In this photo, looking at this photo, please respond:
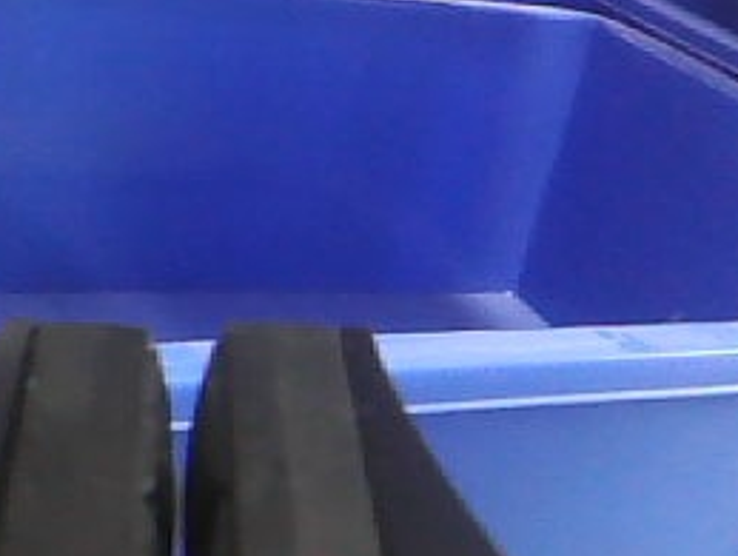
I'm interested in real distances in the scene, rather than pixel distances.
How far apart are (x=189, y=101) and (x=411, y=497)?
0.614 m

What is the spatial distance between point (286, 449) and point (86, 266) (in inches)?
23.82

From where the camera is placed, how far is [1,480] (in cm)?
9.1

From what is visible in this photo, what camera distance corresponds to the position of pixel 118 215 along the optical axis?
687 millimetres

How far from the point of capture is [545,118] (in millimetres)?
790

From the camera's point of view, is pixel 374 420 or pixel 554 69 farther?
pixel 554 69

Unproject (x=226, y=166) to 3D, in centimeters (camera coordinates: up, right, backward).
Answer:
(5.6, -7.1, -71.6)

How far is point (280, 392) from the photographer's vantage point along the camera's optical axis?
105 mm

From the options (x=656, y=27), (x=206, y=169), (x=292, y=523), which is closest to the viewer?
(x=292, y=523)

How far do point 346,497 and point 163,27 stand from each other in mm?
595

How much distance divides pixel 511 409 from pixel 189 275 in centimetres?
34.9

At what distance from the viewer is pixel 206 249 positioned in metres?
0.720

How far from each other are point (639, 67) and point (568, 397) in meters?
0.379

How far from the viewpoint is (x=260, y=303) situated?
2.386 ft

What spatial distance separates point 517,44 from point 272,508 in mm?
696

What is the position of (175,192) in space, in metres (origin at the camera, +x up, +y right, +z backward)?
(0.042, -0.096, -0.702)

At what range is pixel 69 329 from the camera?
0.112m

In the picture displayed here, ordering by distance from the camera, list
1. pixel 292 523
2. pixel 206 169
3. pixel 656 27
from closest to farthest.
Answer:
pixel 292 523 → pixel 206 169 → pixel 656 27

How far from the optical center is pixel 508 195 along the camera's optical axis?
0.797 m

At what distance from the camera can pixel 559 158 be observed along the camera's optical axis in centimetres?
79.4

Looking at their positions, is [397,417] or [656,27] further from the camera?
[656,27]

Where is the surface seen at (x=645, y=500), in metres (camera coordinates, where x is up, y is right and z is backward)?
(-0.065, 0.080, -0.451)
